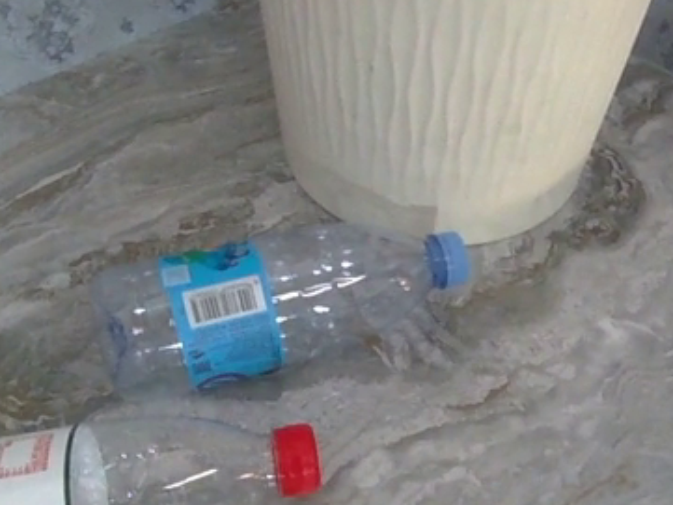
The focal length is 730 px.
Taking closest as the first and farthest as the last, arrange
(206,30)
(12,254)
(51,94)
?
(12,254), (51,94), (206,30)

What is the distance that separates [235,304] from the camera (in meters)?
0.36

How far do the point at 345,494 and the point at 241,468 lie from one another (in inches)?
2.38

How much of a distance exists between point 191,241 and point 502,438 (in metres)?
0.23

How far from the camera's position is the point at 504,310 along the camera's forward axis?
1.432ft

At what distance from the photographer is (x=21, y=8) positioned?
0.56 metres

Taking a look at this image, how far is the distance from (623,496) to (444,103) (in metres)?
0.22

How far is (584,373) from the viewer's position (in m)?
0.40

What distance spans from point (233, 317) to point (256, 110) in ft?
0.85

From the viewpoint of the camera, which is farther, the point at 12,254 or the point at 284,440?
the point at 12,254

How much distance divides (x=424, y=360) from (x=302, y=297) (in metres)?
0.09

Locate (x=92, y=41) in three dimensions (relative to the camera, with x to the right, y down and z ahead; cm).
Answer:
(-19.3, -16.7, 61.6)

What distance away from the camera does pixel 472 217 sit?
1.482 feet

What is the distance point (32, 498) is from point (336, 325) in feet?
0.54

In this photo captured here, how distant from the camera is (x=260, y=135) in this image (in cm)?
55.4

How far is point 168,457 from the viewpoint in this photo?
327mm

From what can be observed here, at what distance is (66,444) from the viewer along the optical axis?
12.34 inches

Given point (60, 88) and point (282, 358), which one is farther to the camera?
point (60, 88)

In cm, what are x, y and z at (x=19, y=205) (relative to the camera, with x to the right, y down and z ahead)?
(-20.5, -3.0, 50.4)

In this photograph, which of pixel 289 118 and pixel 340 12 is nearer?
pixel 340 12

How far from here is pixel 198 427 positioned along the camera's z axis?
33.9 cm

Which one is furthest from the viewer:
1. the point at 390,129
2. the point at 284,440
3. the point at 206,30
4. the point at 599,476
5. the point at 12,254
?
the point at 206,30

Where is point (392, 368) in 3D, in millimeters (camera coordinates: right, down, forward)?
(32, 65, 410)
